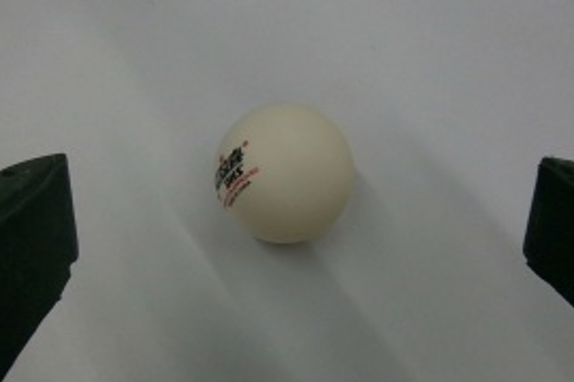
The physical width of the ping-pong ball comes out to 0.04m.
